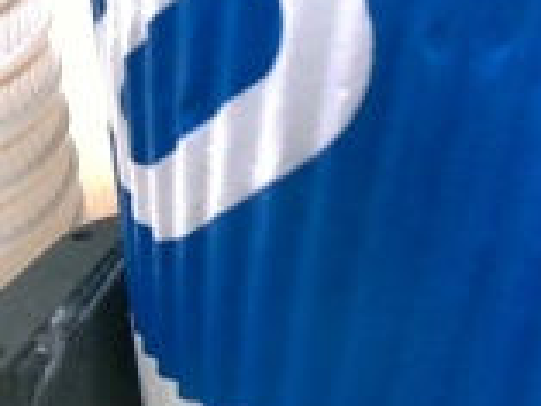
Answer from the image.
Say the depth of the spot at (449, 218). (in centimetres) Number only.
4.8
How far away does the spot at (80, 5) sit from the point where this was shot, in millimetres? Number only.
347
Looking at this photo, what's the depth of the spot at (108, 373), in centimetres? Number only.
8.1
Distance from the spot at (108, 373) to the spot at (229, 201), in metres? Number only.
0.035
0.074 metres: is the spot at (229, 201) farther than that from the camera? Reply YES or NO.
NO
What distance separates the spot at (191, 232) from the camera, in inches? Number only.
2.3
